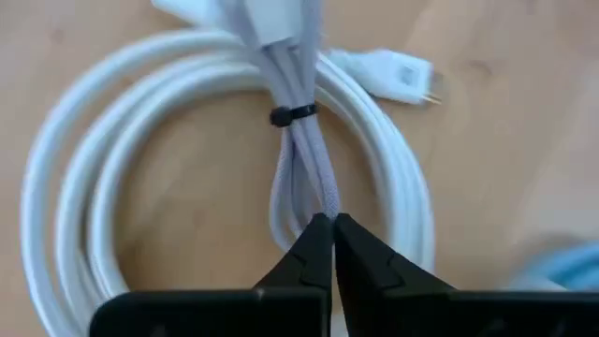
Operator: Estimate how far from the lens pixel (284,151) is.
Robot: 11.6 centimeters
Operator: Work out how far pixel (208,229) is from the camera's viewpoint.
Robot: 11.9 centimeters
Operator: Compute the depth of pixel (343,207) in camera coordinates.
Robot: 13.0 centimeters
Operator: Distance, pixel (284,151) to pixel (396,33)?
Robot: 7.9 centimeters
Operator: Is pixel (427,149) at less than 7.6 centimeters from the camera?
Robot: no
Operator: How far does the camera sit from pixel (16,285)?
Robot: 10.5 centimeters
